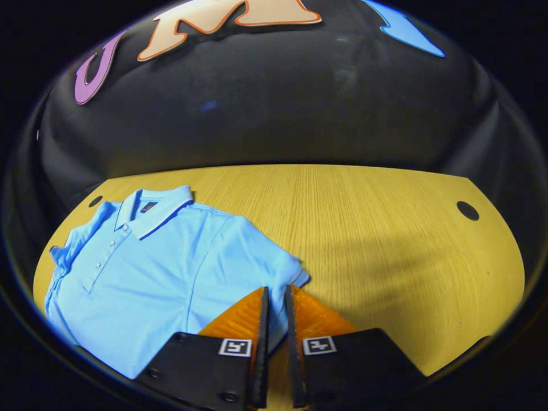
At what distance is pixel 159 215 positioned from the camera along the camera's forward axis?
24.6cm

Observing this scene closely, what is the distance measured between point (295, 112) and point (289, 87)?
5.6cm

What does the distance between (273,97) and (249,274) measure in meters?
0.304

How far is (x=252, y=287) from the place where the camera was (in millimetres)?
155

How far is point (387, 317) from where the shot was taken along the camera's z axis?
11.2cm

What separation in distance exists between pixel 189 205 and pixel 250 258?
158 millimetres

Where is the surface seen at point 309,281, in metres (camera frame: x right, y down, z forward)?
(0.034, 0.083, 0.160)

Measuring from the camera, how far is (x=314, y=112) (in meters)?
0.276

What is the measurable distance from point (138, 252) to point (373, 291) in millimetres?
292

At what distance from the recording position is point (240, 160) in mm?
360

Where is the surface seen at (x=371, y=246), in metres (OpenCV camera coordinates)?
(0.110, 0.051, 0.180)

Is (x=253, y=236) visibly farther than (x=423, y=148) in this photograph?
No

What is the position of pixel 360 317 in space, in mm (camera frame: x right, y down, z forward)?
(76, 113, 120)

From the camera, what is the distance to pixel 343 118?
277 mm

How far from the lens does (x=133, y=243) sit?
0.209 m

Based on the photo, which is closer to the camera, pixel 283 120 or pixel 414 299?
pixel 414 299

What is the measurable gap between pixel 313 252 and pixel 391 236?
99 mm

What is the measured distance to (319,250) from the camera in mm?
187

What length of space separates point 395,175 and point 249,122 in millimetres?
289

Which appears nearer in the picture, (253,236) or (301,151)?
(253,236)

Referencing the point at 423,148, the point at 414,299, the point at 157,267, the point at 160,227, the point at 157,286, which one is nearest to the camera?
the point at 414,299

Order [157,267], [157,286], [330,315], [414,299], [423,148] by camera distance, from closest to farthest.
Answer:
1. [330,315]
2. [414,299]
3. [157,286]
4. [157,267]
5. [423,148]

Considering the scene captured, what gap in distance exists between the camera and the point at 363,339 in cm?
5.4
